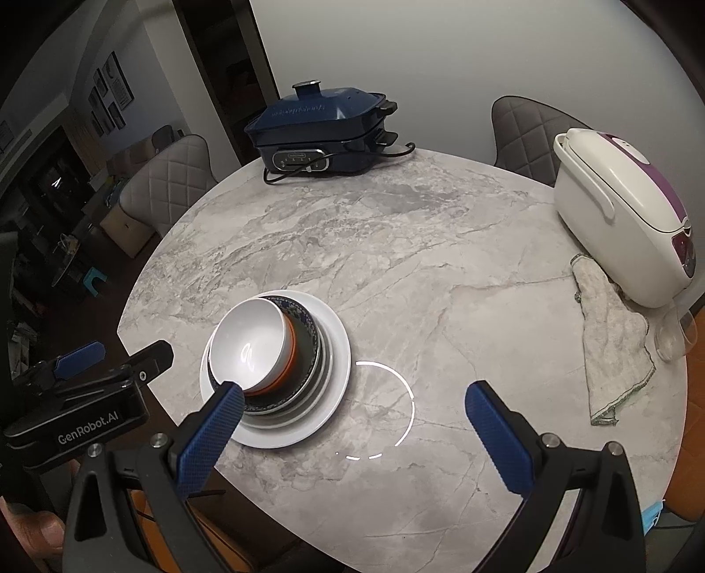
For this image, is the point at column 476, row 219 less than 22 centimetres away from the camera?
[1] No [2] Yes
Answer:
1
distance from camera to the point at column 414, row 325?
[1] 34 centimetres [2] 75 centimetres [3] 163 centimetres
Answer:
1
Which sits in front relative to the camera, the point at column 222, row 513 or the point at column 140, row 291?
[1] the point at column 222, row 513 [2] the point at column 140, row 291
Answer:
2
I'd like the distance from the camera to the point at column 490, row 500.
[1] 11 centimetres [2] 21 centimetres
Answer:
2
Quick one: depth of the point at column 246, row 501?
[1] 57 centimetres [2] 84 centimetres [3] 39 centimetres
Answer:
2
